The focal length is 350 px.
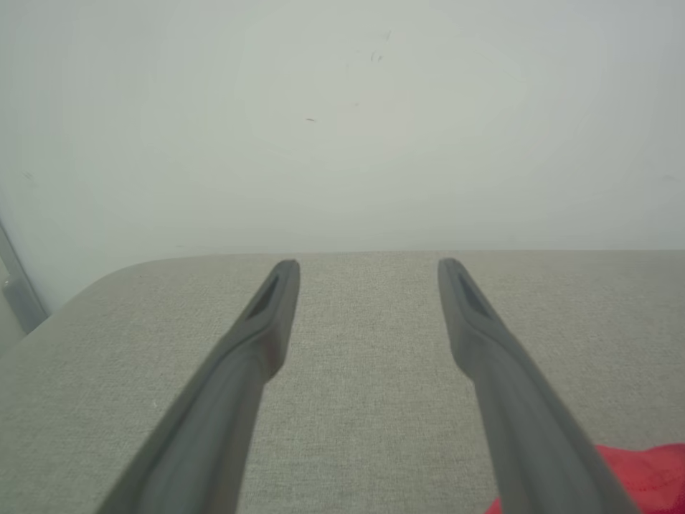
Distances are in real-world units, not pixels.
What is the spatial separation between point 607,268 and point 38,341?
65.6 cm

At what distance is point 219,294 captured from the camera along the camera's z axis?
42.2 centimetres

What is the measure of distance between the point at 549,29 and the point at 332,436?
609 mm

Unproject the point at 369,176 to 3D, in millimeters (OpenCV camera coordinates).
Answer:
(47, -141, 612)

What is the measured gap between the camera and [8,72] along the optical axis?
581 millimetres

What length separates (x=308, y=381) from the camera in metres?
0.292

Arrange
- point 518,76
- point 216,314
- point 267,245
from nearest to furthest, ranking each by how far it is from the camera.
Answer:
point 216,314, point 518,76, point 267,245

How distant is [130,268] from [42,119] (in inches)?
12.97

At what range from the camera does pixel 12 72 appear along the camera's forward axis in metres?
0.582

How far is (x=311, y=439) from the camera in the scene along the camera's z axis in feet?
0.814

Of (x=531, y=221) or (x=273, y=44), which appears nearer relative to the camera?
(x=273, y=44)

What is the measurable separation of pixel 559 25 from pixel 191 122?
1.948 ft

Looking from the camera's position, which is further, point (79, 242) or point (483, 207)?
point (79, 242)

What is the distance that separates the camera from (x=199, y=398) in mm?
65

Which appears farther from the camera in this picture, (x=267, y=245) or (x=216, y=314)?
(x=267, y=245)

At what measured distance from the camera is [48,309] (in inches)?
32.66

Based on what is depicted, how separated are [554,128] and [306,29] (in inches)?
16.82

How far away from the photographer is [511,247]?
2.153ft

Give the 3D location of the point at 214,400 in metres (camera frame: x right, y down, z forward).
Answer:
(-0.022, 0.025, 0.065)

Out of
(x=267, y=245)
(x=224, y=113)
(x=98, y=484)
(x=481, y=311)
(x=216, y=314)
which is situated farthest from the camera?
(x=267, y=245)

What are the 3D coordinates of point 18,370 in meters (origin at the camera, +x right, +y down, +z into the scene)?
(-0.299, 0.105, 0.346)

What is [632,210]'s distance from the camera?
0.603m

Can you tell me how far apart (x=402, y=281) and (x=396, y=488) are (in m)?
0.236
